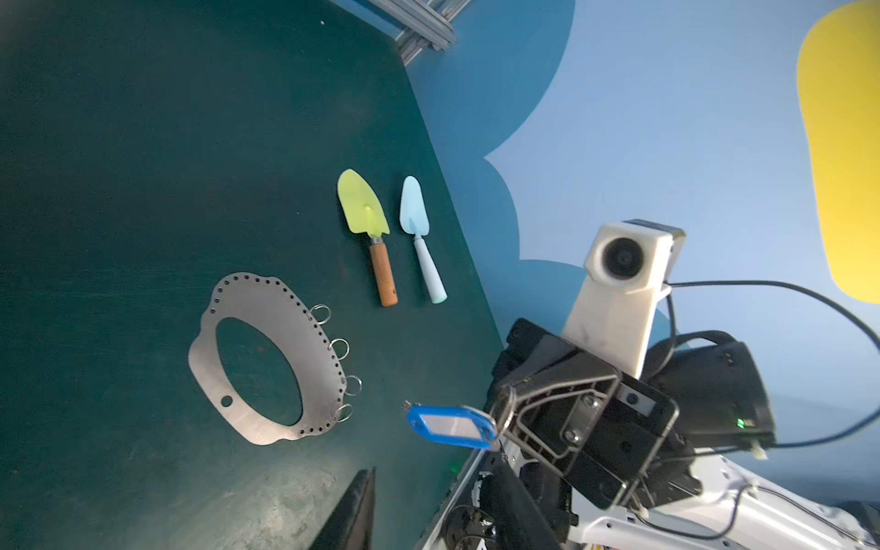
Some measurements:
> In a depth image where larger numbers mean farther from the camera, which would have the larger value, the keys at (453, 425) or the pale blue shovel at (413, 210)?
the pale blue shovel
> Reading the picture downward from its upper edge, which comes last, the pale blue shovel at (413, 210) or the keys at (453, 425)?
the keys
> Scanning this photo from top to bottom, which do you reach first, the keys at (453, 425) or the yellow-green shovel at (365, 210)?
the yellow-green shovel
